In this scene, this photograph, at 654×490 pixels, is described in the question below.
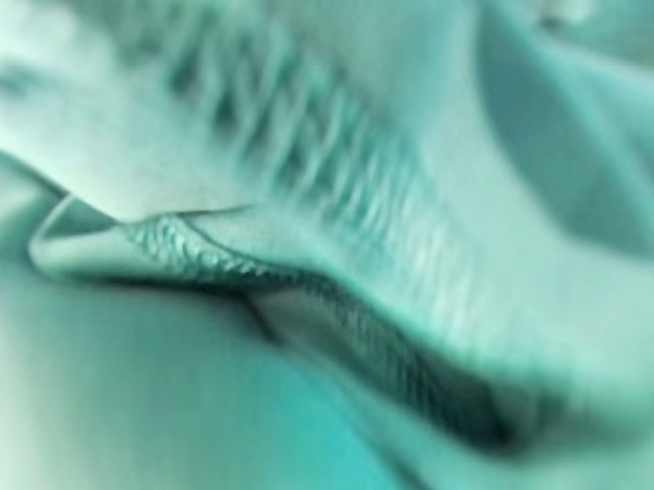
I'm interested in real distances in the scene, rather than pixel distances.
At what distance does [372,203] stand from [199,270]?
4.8 cm

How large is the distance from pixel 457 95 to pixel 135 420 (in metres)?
0.12

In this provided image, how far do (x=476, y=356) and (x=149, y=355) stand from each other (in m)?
0.08

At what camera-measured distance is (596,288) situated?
0.269ft

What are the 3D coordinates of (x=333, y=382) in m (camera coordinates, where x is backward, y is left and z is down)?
(-0.084, -0.006, 0.032)

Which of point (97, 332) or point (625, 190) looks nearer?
point (97, 332)

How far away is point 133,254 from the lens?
8.3cm

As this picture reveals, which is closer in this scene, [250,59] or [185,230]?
[250,59]

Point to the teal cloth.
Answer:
(328, 246)

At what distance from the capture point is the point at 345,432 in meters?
0.08

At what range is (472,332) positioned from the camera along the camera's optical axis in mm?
79

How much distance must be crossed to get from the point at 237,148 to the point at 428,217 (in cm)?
5.0

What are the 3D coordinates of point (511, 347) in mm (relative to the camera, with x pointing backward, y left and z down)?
(-78, -48, 21)

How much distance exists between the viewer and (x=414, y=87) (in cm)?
8.5

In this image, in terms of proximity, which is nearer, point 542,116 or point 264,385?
point 264,385

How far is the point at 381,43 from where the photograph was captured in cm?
7.5

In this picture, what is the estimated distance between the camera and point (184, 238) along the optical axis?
7.9cm

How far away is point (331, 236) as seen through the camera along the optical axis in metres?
0.08
